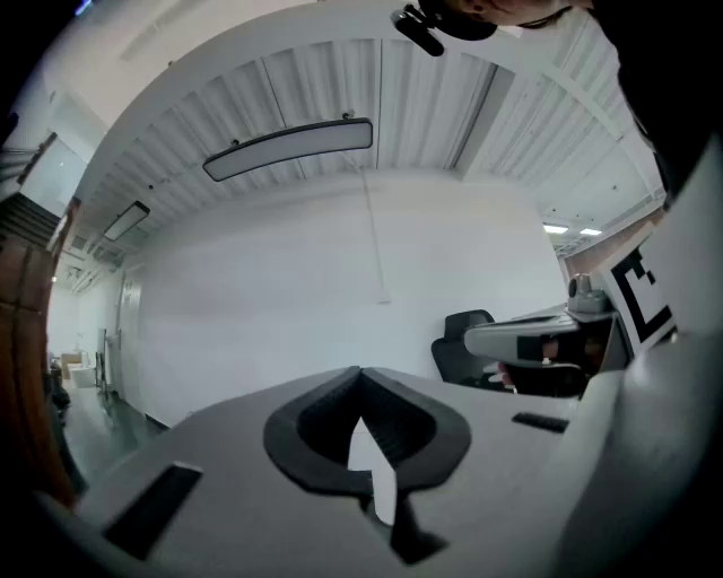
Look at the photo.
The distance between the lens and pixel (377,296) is 1.122 m.
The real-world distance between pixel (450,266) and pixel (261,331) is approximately 1.438 m.
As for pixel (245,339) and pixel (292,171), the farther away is pixel (292,171).
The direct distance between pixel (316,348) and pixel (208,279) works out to 1.209 m.
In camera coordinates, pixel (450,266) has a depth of 1.155 m.
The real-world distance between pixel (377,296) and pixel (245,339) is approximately 1.008 m.
